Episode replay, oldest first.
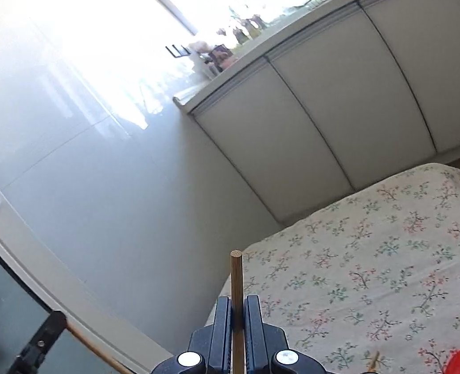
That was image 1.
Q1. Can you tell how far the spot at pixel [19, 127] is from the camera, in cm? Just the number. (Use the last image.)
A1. 55.0

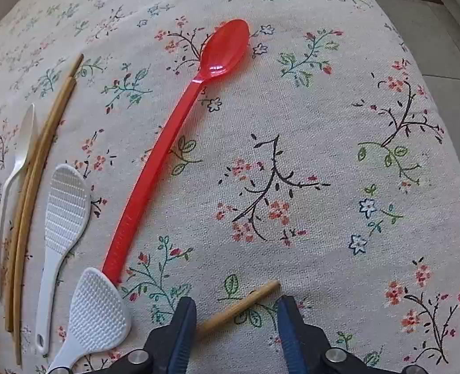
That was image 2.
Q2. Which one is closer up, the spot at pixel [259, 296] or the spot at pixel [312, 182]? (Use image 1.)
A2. spot at pixel [259, 296]

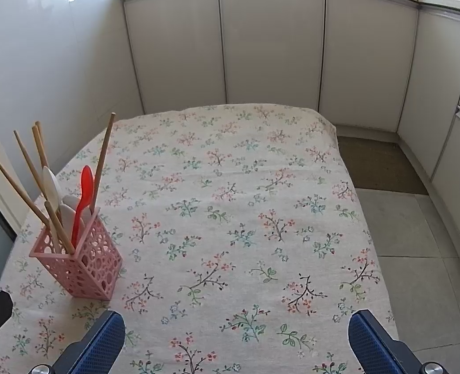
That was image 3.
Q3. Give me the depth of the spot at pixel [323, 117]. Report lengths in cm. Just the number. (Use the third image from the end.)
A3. 97.0

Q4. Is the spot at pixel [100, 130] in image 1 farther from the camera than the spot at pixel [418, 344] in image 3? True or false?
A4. True

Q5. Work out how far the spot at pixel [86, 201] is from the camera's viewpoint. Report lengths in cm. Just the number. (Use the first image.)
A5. 63.3

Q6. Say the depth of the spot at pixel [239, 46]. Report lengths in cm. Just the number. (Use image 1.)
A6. 146.5

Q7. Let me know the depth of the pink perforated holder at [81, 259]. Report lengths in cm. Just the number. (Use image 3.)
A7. 25.6

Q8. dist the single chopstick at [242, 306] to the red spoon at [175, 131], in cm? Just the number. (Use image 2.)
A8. 9.7

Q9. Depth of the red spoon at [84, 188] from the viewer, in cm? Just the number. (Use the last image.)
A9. 25.4

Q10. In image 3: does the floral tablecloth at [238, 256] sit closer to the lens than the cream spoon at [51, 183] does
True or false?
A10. False

